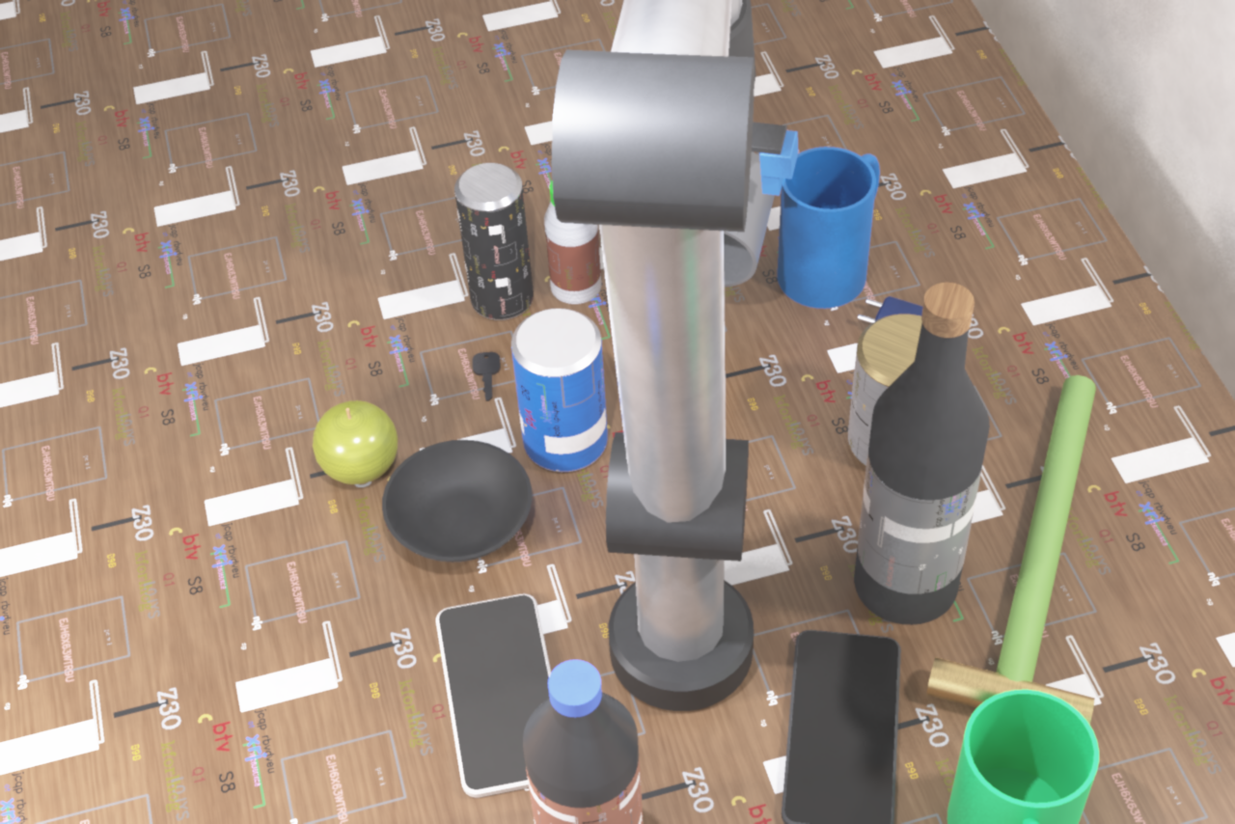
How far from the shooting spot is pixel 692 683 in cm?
124.4

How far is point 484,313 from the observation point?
4.930 ft

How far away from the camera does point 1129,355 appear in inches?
57.51

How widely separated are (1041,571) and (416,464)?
470 millimetres

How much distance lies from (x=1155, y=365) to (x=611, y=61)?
790 mm

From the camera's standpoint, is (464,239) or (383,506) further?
(464,239)

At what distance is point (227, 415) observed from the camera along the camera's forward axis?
1455mm

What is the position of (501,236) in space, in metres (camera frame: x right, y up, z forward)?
(-0.091, 0.138, 1.432)

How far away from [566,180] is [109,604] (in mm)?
694

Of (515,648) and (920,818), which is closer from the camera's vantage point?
(920,818)

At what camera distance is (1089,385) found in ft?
4.634

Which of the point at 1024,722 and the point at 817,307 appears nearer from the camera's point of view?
the point at 1024,722

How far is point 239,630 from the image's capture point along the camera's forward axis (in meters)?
1.325

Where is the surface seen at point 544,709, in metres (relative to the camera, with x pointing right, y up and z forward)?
(-0.043, -0.175, 1.070)

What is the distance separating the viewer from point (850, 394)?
4.744 ft

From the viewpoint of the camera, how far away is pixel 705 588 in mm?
1194

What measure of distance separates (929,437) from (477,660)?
365 millimetres
